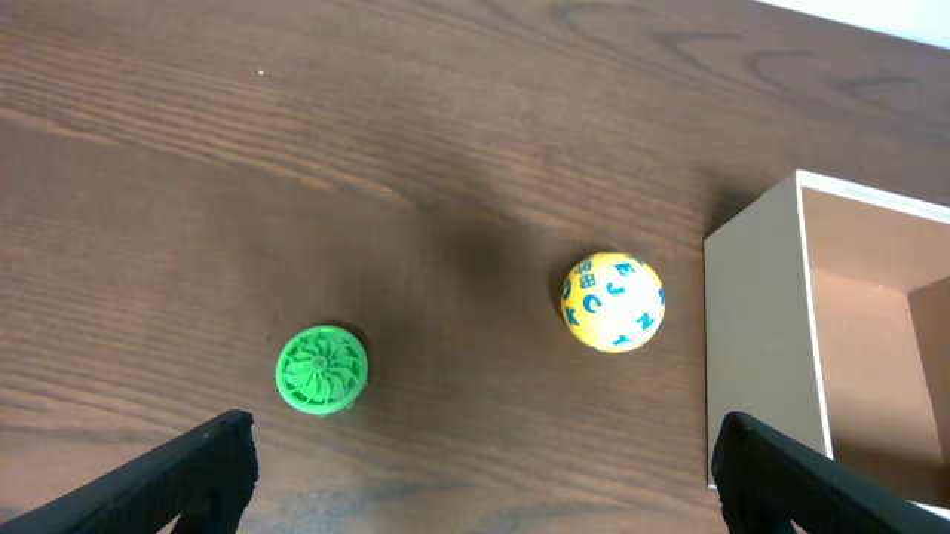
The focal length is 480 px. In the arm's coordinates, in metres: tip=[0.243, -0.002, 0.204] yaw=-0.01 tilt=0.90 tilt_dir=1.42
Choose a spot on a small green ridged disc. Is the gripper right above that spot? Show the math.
Small green ridged disc: at (322, 368)
Spot straight below the gripper: (415, 470)
Offset right in the image: about -0.058 m
Offset up in the image: about 0.053 m
Image right, in the arm's axes = (cos(yaw), sin(yaw)) = (cos(-0.01), sin(-0.01)) = (1.000, -0.010)
Image up, in the arm's axes = (-sin(yaw), cos(yaw)) = (0.010, 1.000)
Move = offset right * image right + offset up * image up = -0.058 * (1.000, -0.010) + 0.053 * (0.010, 1.000) = (-0.057, 0.054) m
Goal = tip + move = (0.243, -0.002) + (-0.057, 0.054) = (0.186, 0.052) m
Distance to move = sqrt((-0.057)^2 + 0.054^2) = 0.079 m
Lined up (within 0.02 m)? 0.079 >= 0.02, so no
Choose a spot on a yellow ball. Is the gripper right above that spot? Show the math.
Yellow ball: at (612, 301)
Spot straight below the gripper: (415, 470)
Offset right in the image: about 0.108 m
Offset up in the image: about 0.092 m
Image right, in the arm's axes = (cos(yaw), sin(yaw)) = (cos(-0.01), sin(-0.01)) = (1.000, -0.010)
Image up, in the arm's axes = (-sin(yaw), cos(yaw)) = (0.010, 1.000)
Move = offset right * image right + offset up * image up = 0.108 * (1.000, -0.010) + 0.092 * (0.010, 1.000) = (0.109, 0.091) m
Goal = tip + move = (0.243, -0.002) + (0.109, 0.091) = (0.352, 0.089) m
Distance to move = sqrt(0.109^2 + 0.091^2) = 0.142 m
Lined up (within 0.02 m)? 0.142 >= 0.02, so no
